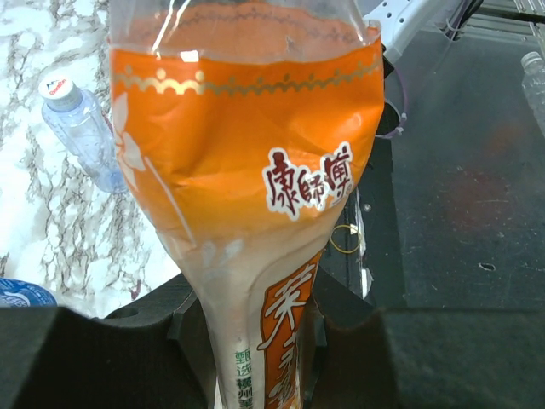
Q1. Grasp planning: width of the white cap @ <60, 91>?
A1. approximately 0.03 metres

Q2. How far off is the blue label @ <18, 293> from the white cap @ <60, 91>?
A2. approximately 0.19 metres

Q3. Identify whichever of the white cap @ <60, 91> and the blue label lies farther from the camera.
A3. the white cap

